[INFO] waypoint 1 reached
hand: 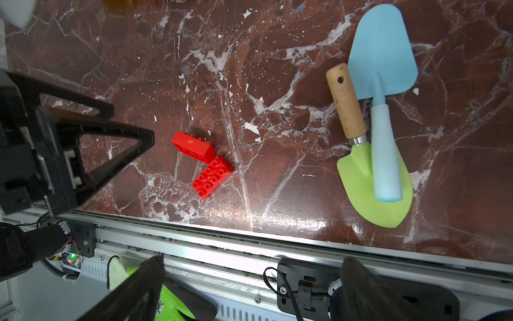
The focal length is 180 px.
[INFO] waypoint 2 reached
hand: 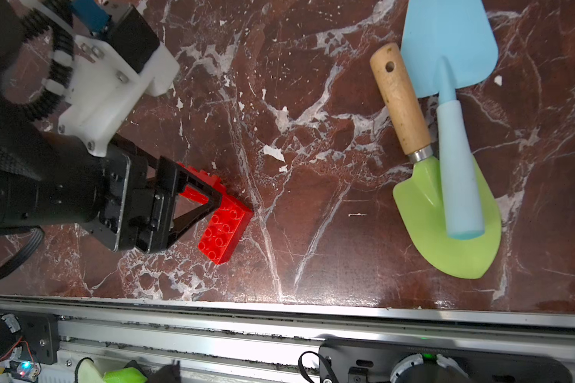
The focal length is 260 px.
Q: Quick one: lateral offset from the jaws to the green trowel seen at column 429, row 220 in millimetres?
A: Right 109 millimeters
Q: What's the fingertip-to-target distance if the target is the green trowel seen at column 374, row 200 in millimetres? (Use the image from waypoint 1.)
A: Around 197 millimeters
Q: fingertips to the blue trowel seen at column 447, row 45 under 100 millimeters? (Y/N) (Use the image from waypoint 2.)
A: N
